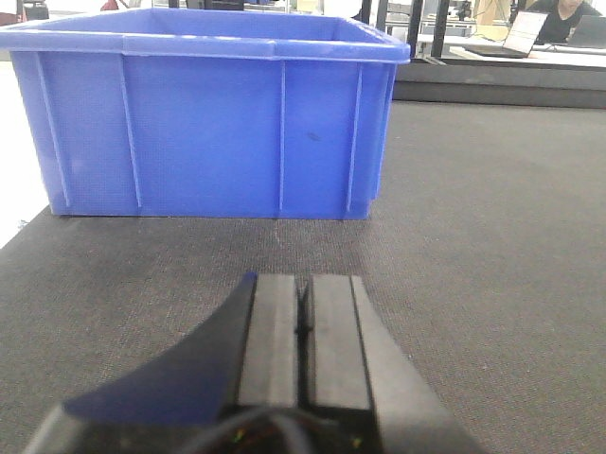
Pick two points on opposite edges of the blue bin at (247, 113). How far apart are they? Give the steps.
True size ≈ 32.0 cm
Edge pixels: (25, 110), (388, 115)
Size in pixels = √((388 − 25)² + (115 − 110)²) = 363 px
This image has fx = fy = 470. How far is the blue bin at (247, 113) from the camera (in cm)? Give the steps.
Distance = focal length × true size ÷ size in pixels = 470 × 32.0 ÷ 363 = 41.4 cm
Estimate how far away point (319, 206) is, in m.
0.47
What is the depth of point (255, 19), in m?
0.79
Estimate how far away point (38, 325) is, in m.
0.31
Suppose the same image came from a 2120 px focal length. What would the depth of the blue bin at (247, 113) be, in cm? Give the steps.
Distance = focal length × true size ÷ size in pixels = 2120 × 32.0 ÷ 363 = 186.9 cm
